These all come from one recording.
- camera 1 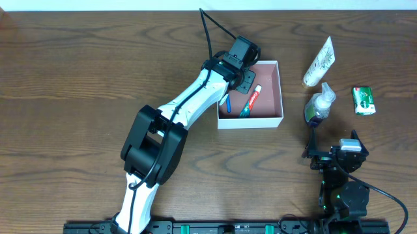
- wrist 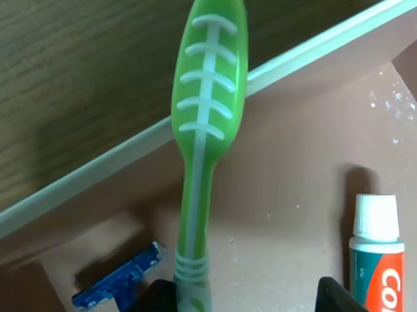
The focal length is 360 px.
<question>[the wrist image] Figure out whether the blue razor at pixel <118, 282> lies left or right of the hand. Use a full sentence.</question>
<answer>To center on the blue razor at pixel <118, 282>, the arm must translate left.</answer>
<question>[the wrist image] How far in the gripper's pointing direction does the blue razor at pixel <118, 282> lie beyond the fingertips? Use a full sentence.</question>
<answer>Depth-wise, along the approach, the blue razor at pixel <118, 282> lies in front of the fingers by 43 mm.</answer>
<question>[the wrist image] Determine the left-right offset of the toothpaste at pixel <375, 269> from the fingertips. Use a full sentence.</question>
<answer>To line the gripper up with the toothpaste at pixel <375, 269>, it needs to move 56 mm to the right.</answer>
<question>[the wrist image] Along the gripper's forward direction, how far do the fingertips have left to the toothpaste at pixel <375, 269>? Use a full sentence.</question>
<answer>The forward distance from the fingertips along the gripper's axis to the toothpaste at pixel <375, 269> is 40 mm.</answer>
